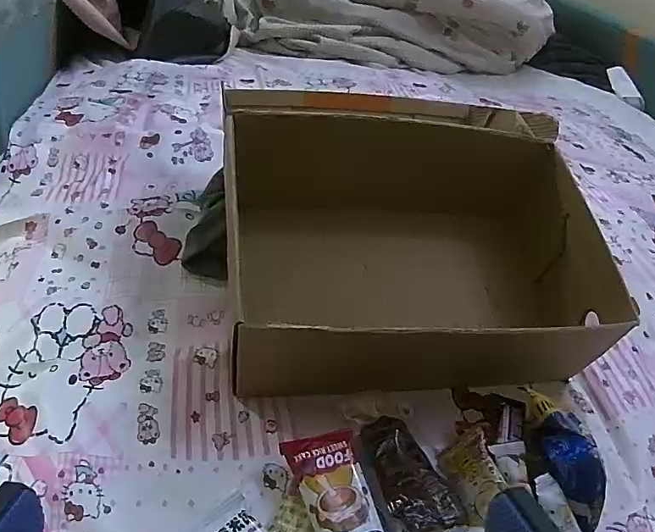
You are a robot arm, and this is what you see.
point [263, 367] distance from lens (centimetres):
30.8
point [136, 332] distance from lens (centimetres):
37.5
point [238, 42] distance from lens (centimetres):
111.1
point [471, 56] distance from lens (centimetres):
112.8
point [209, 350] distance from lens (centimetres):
36.8
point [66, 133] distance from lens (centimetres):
61.2
